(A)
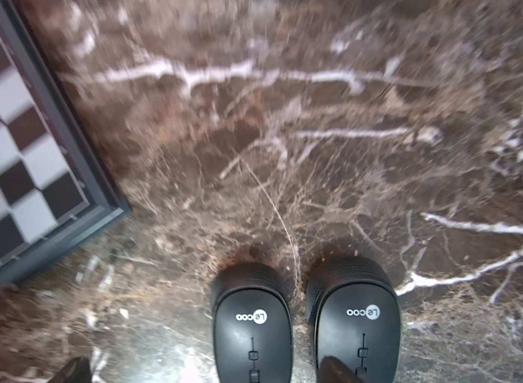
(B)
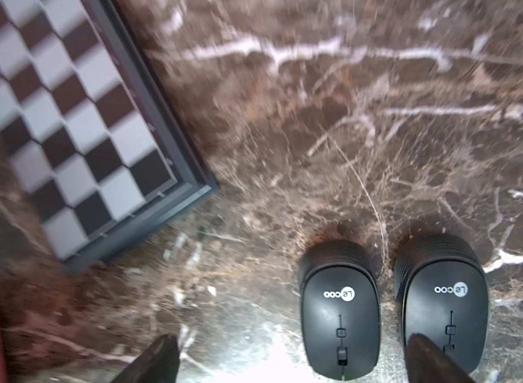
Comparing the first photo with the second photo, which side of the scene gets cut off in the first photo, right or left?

Left

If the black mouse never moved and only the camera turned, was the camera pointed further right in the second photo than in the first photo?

No

